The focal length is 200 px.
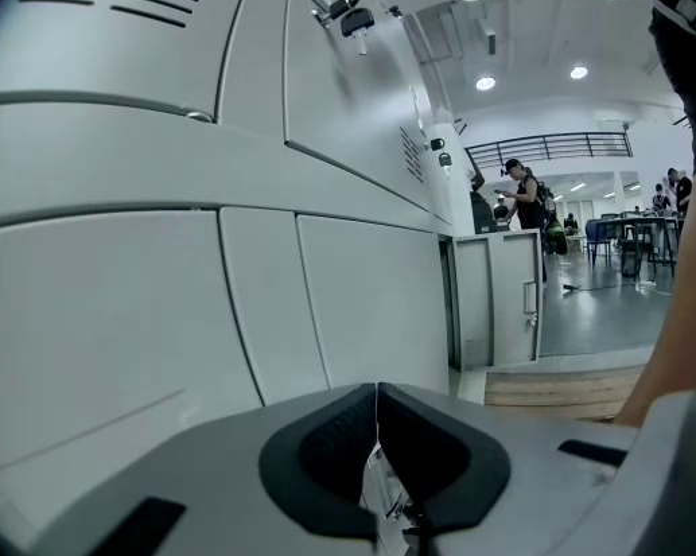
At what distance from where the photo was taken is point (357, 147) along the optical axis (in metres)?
0.134

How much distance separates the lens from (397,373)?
153 mm

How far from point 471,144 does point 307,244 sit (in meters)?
7.582

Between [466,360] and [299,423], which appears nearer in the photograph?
[299,423]

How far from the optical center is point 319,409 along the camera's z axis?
7.9 cm

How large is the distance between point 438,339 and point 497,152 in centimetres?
759.6

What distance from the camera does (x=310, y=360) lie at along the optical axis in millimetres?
88

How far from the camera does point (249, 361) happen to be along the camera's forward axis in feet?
0.215

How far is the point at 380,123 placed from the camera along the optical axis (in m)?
0.172

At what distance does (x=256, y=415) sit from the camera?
7.0cm

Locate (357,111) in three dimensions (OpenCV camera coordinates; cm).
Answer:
(0.4, -13.3, 13.8)

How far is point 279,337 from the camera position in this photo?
77 millimetres

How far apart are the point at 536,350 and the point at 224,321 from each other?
2.671 ft

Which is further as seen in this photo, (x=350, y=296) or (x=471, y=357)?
(x=471, y=357)

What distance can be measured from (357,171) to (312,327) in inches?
4.19

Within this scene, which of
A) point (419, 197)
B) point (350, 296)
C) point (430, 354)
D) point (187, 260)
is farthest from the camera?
point (419, 197)

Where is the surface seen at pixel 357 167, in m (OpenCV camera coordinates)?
(0.005, -0.077, 0.132)

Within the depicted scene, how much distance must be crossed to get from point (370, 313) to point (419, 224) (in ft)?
0.527

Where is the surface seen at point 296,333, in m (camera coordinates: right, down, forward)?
(-0.022, 0.023, 0.083)

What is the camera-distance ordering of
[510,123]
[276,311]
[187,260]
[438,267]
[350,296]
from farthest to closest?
1. [510,123]
2. [438,267]
3. [350,296]
4. [276,311]
5. [187,260]

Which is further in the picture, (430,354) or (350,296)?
(430,354)

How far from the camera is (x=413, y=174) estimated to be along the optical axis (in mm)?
246

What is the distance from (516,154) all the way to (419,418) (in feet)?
25.360
